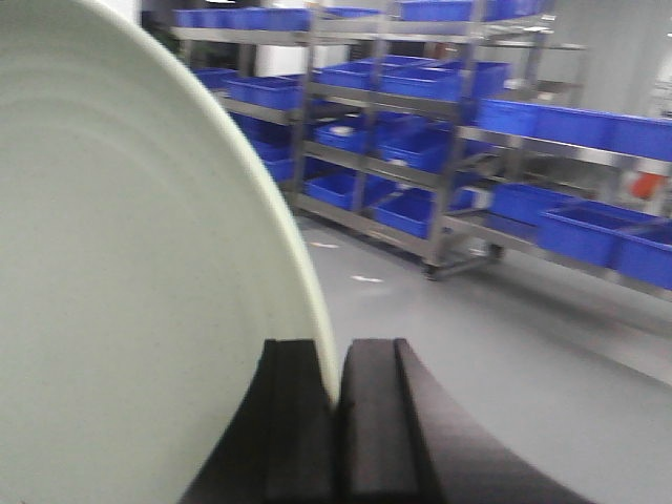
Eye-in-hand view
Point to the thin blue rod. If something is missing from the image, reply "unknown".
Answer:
unknown
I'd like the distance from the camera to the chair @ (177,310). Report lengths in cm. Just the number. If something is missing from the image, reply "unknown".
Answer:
unknown
Depth reading at pixel (560,246)? Report lengths in cm. Just the number.
Answer:
243
What depth would a depth sensor at the camera report for pixel (76,146)? Report lengths in cm. Just the number.
Answer:
15
Locate a green plate with one point. If something is missing from the image, reply "unknown".
Answer:
(137,294)
